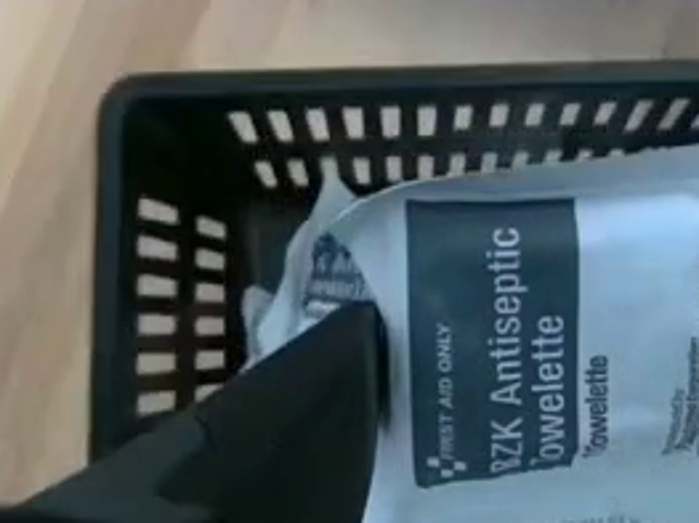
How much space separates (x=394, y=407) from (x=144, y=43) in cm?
12.7

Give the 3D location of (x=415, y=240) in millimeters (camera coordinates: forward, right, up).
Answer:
(112, 9, 3)

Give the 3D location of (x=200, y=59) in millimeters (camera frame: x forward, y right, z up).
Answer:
(208, -34, 48)

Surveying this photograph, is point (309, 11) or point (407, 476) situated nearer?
point (407, 476)

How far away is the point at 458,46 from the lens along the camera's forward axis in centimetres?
20.4

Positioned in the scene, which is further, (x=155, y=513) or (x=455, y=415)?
(x=455, y=415)

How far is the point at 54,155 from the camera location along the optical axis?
0.208 m

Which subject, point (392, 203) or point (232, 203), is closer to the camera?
point (392, 203)

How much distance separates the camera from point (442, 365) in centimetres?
11.6

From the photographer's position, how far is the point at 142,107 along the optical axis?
0.502 ft

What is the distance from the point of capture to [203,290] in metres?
0.182

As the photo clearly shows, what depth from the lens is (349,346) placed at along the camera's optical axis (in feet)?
0.305

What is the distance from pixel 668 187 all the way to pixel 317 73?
0.068 metres

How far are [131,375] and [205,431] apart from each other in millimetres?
84

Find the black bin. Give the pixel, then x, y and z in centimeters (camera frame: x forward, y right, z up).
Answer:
(160,242), at (16.6, -3.4, 0.4)

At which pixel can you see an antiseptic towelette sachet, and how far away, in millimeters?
[588,335], 113 millimeters

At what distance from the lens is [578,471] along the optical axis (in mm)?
120

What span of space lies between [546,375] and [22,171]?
0.141 meters

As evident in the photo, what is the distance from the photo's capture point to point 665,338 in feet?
0.365
